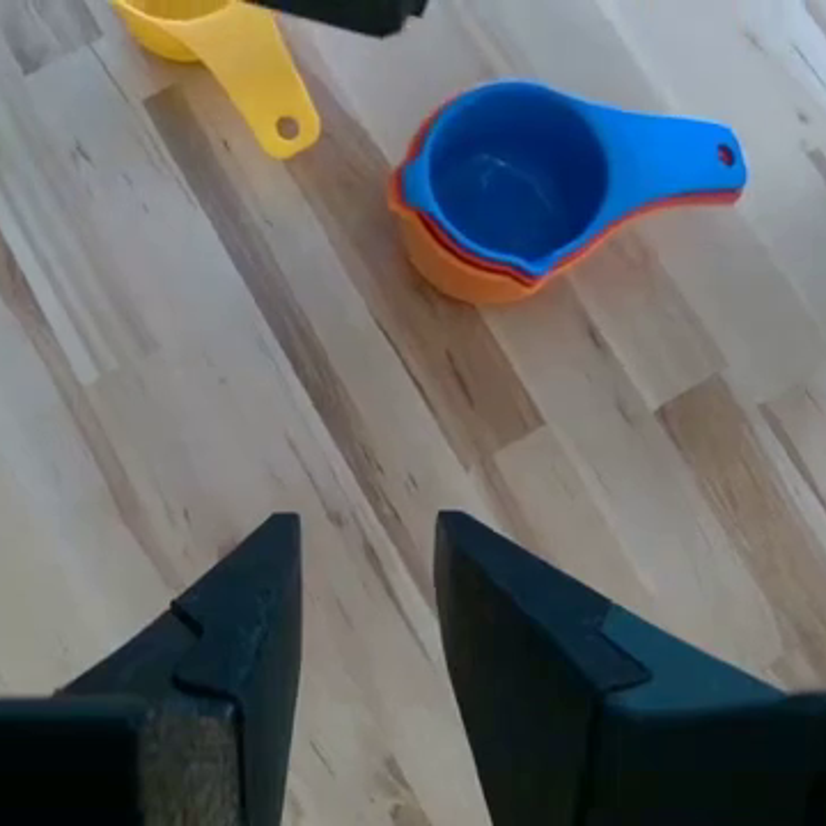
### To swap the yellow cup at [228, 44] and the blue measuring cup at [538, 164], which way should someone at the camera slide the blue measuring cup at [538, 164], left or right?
left

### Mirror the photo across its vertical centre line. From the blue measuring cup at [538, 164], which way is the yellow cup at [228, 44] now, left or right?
right

